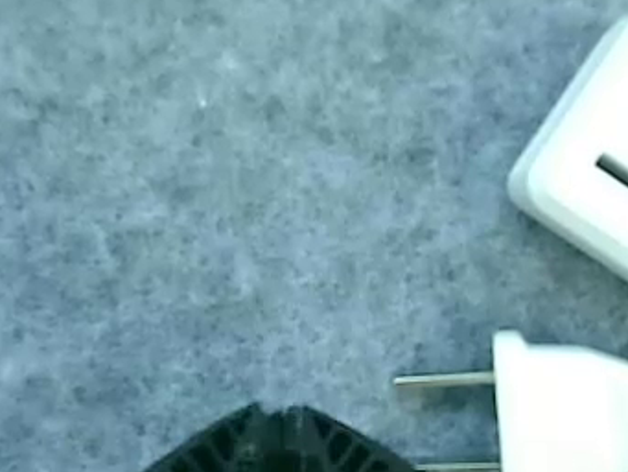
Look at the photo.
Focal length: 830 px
which nearer the surface at x=354, y=364 or the surface at x=568, y=196 ... The surface at x=568, y=196
which nearer the surface at x=264, y=70 or the surface at x=623, y=83 ... The surface at x=623, y=83
the surface at x=546, y=28 distance from viewpoint ... 118 millimetres
the surface at x=267, y=465 range from camera ... 108 millimetres
direct distance the surface at x=264, y=70–the surface at x=546, y=28 ... 41 millimetres
